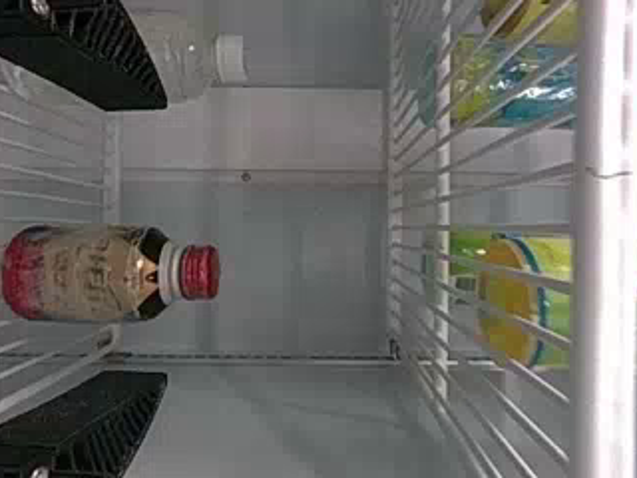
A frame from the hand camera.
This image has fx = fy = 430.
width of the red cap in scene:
2.7 cm.
